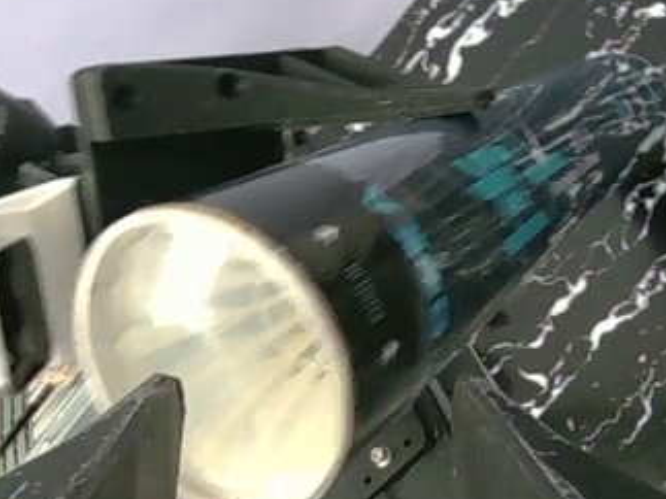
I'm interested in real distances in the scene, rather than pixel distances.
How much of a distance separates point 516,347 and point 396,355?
366mm

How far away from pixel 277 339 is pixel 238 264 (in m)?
0.02

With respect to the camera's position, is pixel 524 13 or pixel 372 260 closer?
pixel 372 260

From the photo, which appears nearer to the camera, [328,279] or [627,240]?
[328,279]

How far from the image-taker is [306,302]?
0.14 m

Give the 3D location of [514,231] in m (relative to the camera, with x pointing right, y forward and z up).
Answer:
(0.047, 0.212, 0.004)

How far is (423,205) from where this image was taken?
17.6cm

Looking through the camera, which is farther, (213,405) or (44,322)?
(44,322)

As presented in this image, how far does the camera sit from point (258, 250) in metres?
0.14

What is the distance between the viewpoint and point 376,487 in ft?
1.73

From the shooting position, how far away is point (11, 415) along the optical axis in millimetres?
1040

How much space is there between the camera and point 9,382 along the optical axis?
0.22m

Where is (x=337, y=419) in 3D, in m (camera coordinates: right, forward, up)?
(0.001, 0.143, -0.030)

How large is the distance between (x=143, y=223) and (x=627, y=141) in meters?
0.27

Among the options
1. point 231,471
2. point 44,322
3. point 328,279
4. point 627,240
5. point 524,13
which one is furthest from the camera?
point 524,13

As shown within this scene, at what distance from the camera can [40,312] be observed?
0.25m

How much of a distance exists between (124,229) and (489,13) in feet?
1.79

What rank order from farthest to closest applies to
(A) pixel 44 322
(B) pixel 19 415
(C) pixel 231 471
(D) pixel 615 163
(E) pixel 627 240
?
1. (B) pixel 19 415
2. (E) pixel 627 240
3. (D) pixel 615 163
4. (A) pixel 44 322
5. (C) pixel 231 471

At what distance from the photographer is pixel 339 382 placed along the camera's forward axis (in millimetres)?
139

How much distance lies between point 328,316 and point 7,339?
0.13 metres

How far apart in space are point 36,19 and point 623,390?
1.779 ft

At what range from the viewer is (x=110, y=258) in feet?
0.51

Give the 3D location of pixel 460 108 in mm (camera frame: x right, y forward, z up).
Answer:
(39, 249, 43)
